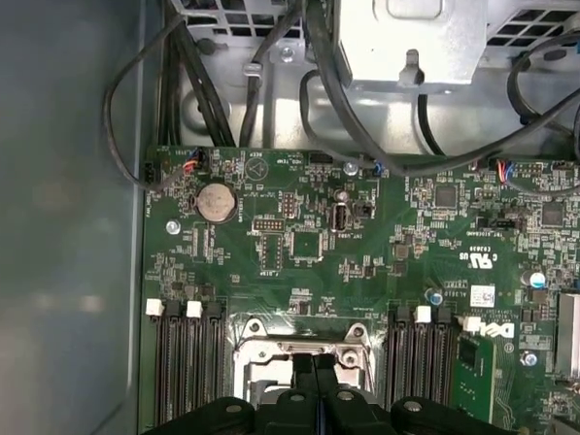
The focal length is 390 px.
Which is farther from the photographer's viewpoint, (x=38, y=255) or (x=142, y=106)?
(x=142, y=106)

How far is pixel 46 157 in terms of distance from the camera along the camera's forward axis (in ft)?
0.42

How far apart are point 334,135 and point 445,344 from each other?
128 mm

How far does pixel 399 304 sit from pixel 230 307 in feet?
0.30

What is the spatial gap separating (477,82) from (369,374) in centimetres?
17.5

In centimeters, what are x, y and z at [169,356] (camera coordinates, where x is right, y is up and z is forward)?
(-6.5, -7.5, 20.7)

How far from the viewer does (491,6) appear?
17.3cm

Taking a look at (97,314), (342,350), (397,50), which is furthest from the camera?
(342,350)

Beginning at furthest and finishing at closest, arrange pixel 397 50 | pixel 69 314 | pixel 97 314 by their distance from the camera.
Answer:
pixel 97 314 > pixel 69 314 > pixel 397 50

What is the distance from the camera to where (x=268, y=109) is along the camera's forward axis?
0.22 meters

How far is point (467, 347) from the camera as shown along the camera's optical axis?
7.39 inches

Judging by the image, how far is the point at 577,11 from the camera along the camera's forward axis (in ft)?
0.57

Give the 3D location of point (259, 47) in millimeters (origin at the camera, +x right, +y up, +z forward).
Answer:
(-17, 95, 214)

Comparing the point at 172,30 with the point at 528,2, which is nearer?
the point at 528,2

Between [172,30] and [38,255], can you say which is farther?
[172,30]

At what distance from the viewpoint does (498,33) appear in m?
0.20

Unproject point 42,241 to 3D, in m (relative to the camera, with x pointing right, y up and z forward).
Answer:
(-0.083, -0.008, 0.129)

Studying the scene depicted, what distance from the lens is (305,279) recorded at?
207 mm

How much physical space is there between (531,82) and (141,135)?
22.1 centimetres

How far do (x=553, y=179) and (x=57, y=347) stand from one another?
0.807ft

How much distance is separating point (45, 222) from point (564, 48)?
26.5 centimetres

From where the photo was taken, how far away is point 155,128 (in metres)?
0.22

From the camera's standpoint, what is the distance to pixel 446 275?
8.10 inches
